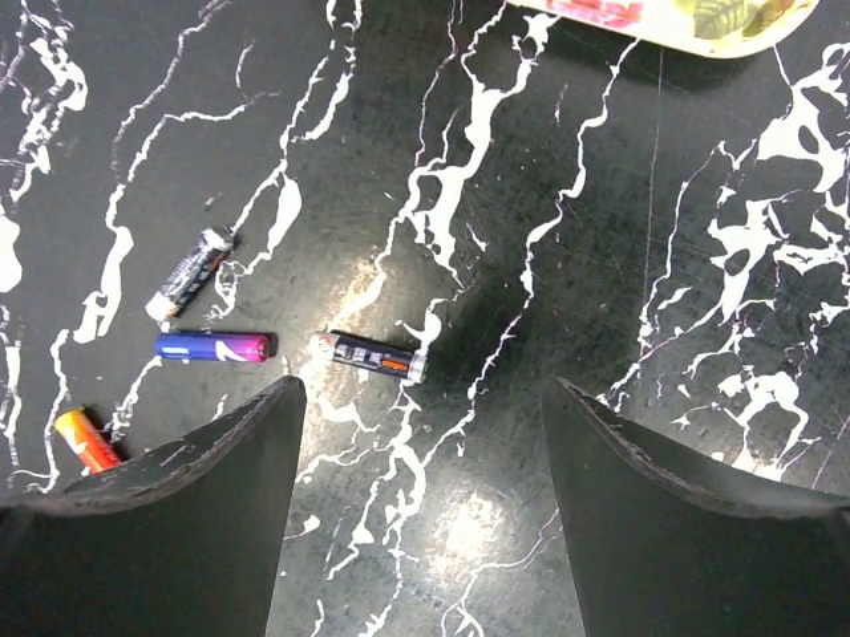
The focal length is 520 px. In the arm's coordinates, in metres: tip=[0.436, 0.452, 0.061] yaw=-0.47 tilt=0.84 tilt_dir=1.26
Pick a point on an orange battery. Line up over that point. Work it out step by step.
Orange battery: at (75, 425)
Going straight down, the gripper lands at: (446, 372)
Gap right in the picture ≈ -0.151 m
Gap up in the picture ≈ -0.023 m
Picture right, in the arm's axes = (cos(yaw), sin(yaw)) = (cos(-0.47), sin(-0.47)) = (0.892, -0.453)
Picture up, in the arm's axes = (-sin(yaw), cos(yaw)) = (0.453, 0.892)
Move = gap right * picture right + gap up * picture up = -0.151 * (0.892, -0.453) + (-0.023) * (0.453, 0.892) = (-0.145, 0.048) m
Goal = tip + move = (0.436, 0.452) + (-0.145, 0.048) = (0.291, 0.500) m
Length of the move = sqrt((-0.145)^2 + 0.048^2) = 0.153 m
Lined up already (within 0.02 m)? 0.153 >= 0.02, so no
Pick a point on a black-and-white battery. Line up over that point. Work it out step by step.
Black-and-white battery: at (328, 345)
Going straight down, the gripper lands at: (446, 372)
Gap right in the picture ≈ -0.041 m
Gap up in the picture ≈ 0.010 m
Picture right, in the arm's axes = (cos(yaw), sin(yaw)) = (cos(-0.47), sin(-0.47)) = (0.892, -0.453)
Picture up, in the arm's axes = (-sin(yaw), cos(yaw)) = (0.453, 0.892)
Move = gap right * picture right + gap up * picture up = -0.041 * (0.892, -0.453) + 0.010 * (0.453, 0.892) = (-0.032, 0.027) m
Goal = tip + move = (0.436, 0.452) + (-0.032, 0.027) = (0.404, 0.479) m
Length of the move = sqrt((-0.032)^2 + 0.027^2) = 0.042 m
Lined up already (within 0.02 m)? 0.042 >= 0.02, so no
